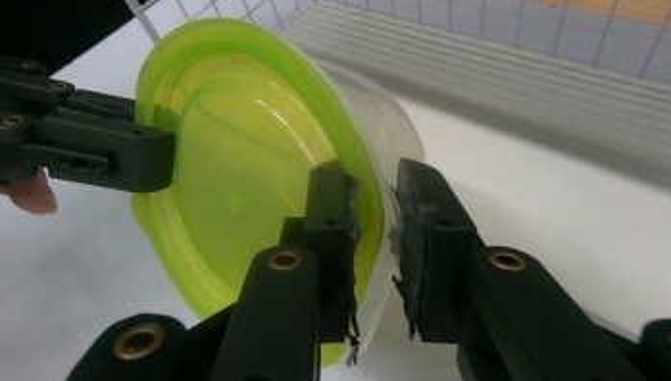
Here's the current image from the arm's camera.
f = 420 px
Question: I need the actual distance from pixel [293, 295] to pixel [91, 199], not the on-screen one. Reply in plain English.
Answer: I'd say 305 mm.

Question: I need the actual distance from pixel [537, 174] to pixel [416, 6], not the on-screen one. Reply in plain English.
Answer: I'd say 187 mm.

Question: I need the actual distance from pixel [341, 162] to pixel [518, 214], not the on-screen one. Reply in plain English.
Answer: I'd say 148 mm.

